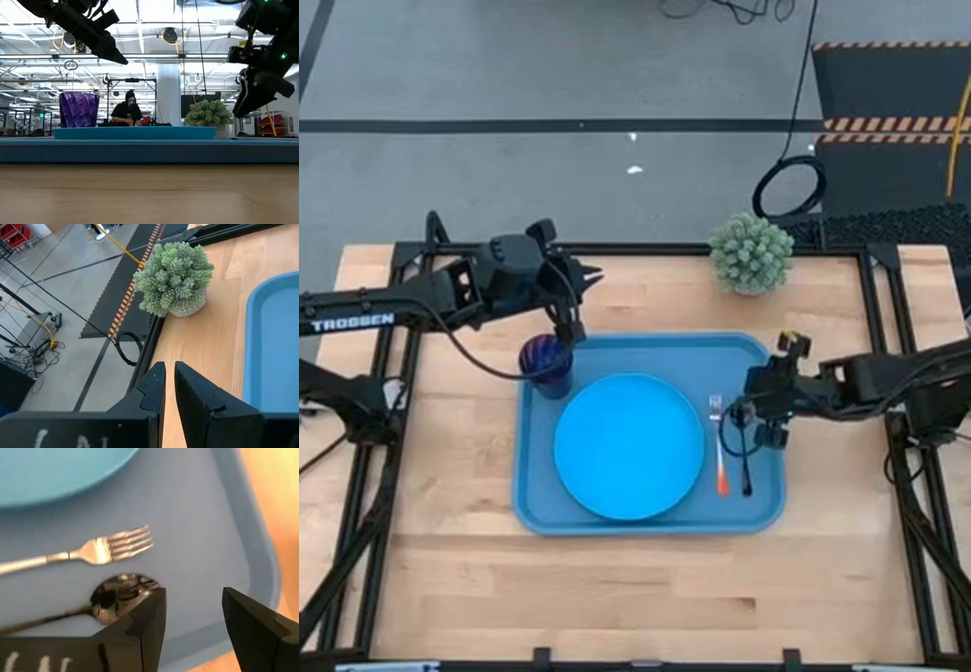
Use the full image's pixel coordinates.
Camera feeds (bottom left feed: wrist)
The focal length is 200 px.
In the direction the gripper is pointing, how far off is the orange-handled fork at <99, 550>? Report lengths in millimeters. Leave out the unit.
57
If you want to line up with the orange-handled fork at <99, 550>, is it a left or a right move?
left
